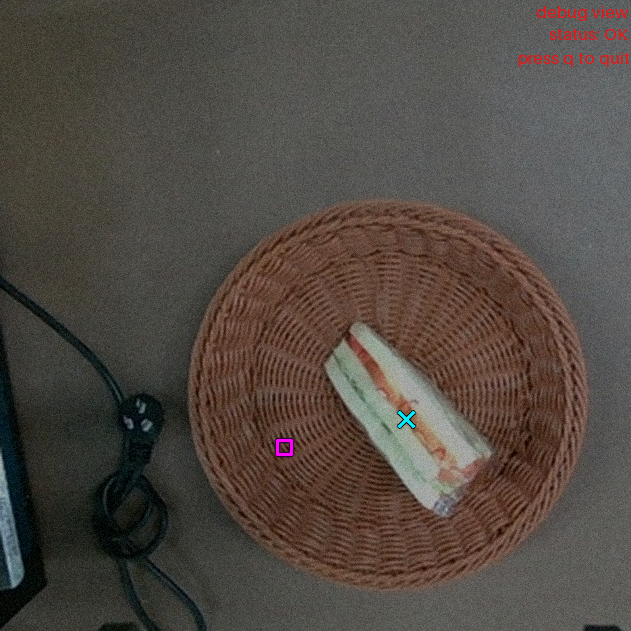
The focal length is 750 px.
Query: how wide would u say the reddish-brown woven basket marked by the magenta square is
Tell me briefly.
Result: Around 29.1 cm across.
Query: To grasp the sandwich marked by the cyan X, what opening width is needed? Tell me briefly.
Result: Around 5.7 cm across.
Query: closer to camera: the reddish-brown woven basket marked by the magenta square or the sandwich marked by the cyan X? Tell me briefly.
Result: Should be the sandwich.
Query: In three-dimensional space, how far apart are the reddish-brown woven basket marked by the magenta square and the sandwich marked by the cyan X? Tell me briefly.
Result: About 13.7 cm apart.
